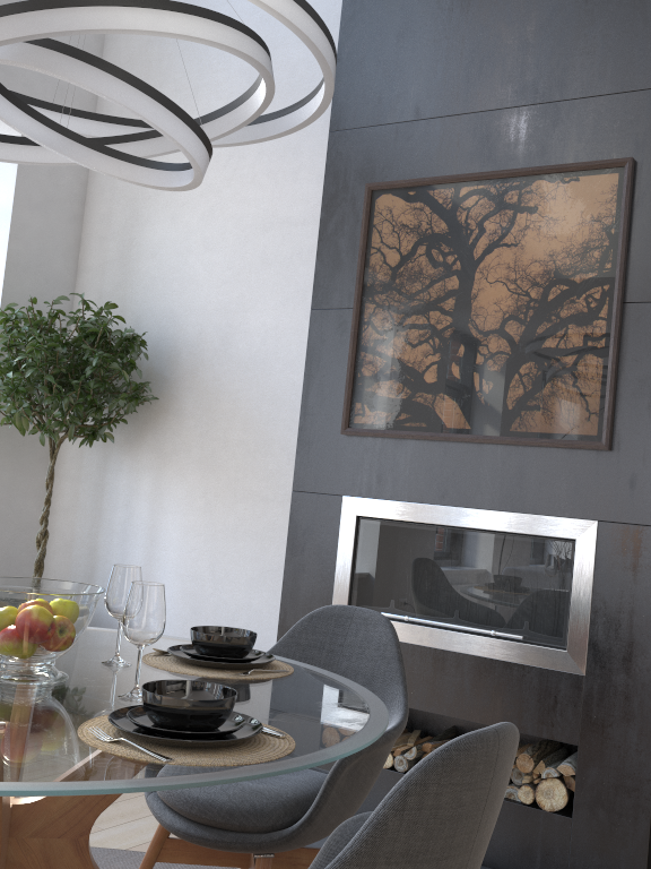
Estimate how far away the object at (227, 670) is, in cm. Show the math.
Edge pixels: (143, 661), (293, 670)
True size ≈ 35.7 cm
Apparent size = √((293 - 143)² + (670 - 661)²) = 150 px
Focal length ≈ 1000 px
Distance from the camera = focal length × true size / apparent size = 1000 × 35.7 / 150 = 238.0 cm
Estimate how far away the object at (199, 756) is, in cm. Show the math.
Edge pixels: (77, 736), (294, 748)
True size ≈ 36.3 cm
Apparent size = √((294 - 77)² + (748 - 736)²) = 217 px
Distance from the camera = focal length × true size / apparent size = 1000 × 36.3 / 217 = 167.3 cm
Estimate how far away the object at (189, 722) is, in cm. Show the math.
Edge pixels: (109, 718), (261, 722)
True size ≈ 25.5 cm
Apparent size = √((261 - 109)² + (722 - 718)²) = 152 px
Distance from the camera = focal length × true size / apparent size = 1000 × 25.5 / 152 = 167.8 cm
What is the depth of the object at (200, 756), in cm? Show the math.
Edge pixels: (83, 740), (295, 745)
True size ≈ 35.7 cm
Apparent size = √((295 - 83)² + (745 - 740)²) = 212 px
Distance from the camera = focal length × true size / apparent size = 1000 × 35.7 / 212 = 168.4 cm
